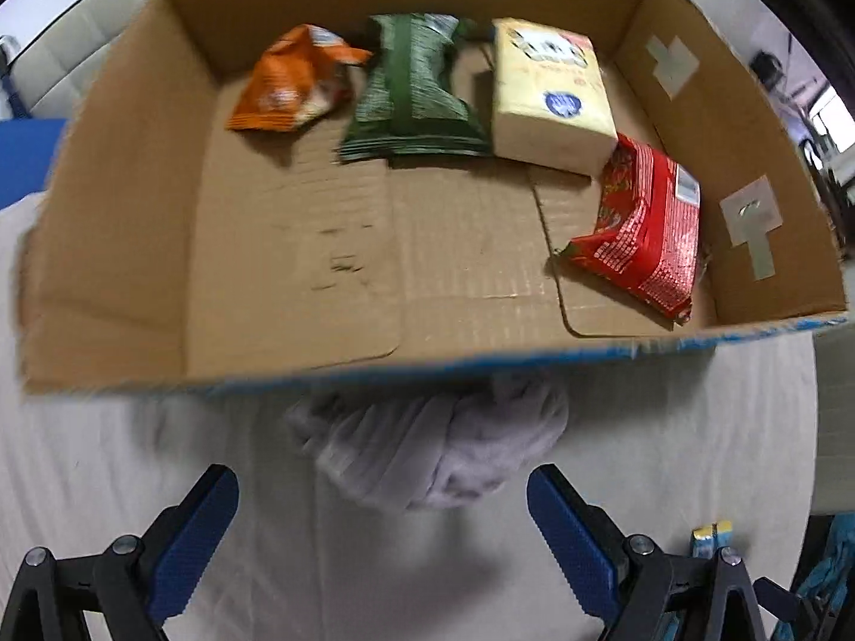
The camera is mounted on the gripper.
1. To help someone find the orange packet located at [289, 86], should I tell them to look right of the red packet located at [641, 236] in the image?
no
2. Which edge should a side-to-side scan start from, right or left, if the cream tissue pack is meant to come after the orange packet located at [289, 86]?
left
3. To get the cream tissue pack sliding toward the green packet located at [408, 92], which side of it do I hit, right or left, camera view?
right
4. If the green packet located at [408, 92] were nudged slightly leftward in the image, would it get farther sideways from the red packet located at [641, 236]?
yes
